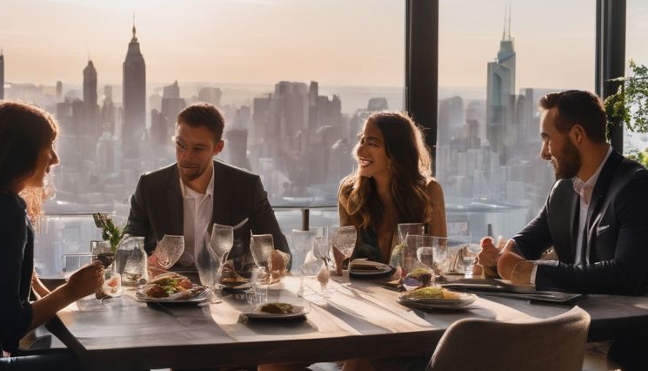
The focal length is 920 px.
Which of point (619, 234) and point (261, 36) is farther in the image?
point (261, 36)

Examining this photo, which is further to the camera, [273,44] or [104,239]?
[273,44]

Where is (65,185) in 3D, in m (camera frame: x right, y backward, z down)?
(-1.22, -4.27, 0.00)

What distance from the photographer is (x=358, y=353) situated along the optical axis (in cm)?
222

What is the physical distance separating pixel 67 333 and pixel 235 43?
8.23ft

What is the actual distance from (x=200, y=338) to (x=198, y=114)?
155 centimetres

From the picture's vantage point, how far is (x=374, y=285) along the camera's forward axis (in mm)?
3061

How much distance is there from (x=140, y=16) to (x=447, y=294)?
240 cm

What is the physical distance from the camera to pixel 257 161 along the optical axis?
4.59 meters

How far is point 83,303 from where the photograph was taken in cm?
262

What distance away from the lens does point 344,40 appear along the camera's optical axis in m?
4.66

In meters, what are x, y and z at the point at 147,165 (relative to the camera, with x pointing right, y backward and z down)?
(-0.85, -4.40, -0.09)

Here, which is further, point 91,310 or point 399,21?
point 399,21

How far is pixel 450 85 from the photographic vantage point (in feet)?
16.0

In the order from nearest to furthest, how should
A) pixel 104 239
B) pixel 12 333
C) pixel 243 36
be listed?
pixel 12 333 → pixel 104 239 → pixel 243 36

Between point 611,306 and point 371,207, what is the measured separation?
133 cm

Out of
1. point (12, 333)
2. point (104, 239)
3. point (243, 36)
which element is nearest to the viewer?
point (12, 333)

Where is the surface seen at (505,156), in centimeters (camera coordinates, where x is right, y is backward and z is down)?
(99, -505, -16)

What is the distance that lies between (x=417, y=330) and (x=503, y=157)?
2.91 m

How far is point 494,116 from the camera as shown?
4.99 meters

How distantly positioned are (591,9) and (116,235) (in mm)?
3399

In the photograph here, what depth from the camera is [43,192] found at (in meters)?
2.76

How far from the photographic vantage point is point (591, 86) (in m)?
5.19
